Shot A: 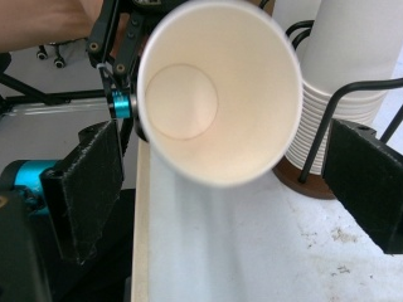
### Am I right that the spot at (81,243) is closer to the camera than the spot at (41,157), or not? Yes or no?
yes

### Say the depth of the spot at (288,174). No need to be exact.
28cm

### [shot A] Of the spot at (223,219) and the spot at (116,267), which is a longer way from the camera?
the spot at (116,267)

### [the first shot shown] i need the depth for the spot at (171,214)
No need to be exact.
27cm

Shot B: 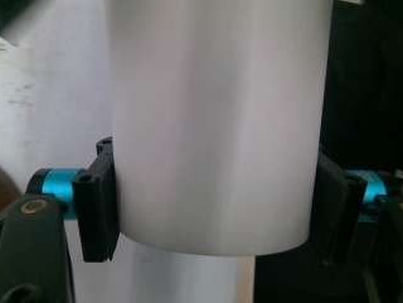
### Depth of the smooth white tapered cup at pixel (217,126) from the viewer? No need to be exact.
6cm

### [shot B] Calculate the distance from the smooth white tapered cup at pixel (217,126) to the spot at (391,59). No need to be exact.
36cm

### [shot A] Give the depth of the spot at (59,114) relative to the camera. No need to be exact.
147cm

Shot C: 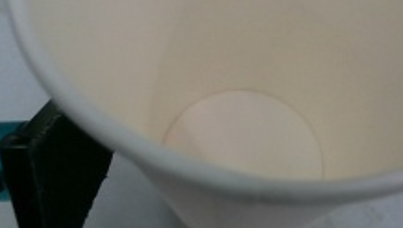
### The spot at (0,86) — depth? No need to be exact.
15cm

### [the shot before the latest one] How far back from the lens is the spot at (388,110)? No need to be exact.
34cm

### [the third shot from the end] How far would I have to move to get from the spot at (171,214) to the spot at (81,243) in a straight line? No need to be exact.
20cm

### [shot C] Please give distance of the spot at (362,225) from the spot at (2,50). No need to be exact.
14cm

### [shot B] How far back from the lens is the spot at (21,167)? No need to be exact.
16cm

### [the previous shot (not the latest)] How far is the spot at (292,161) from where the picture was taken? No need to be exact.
7cm

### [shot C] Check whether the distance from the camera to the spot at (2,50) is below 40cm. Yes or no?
yes

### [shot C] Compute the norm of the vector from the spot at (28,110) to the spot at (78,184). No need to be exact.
7cm

